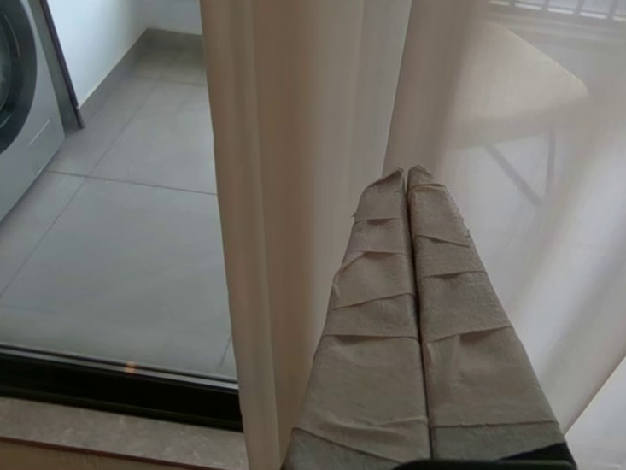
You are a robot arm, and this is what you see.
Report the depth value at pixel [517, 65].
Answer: Roughly 0.427 m
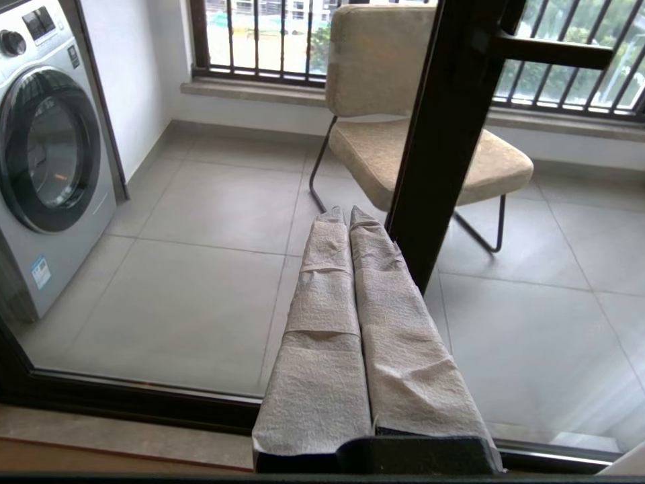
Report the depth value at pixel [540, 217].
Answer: Roughly 1.969 m
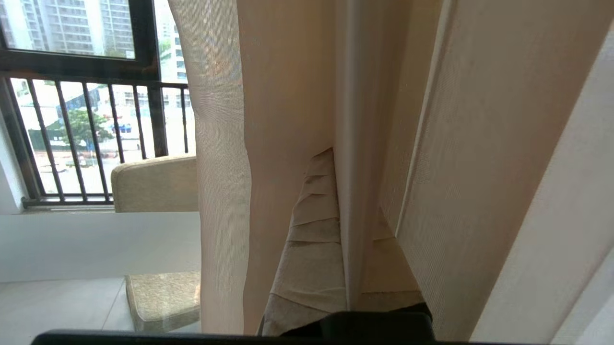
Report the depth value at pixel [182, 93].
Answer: Roughly 1.810 m
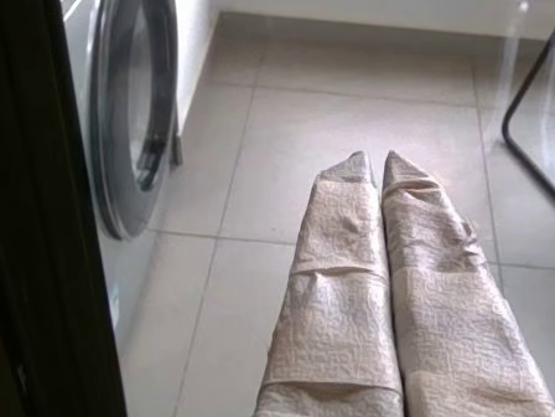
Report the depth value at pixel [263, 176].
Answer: Roughly 1.863 m
